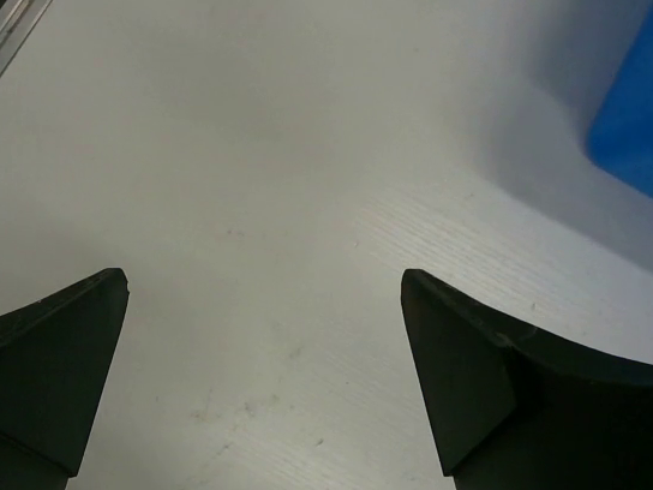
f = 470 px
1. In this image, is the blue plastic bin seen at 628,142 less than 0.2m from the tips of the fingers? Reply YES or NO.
NO.
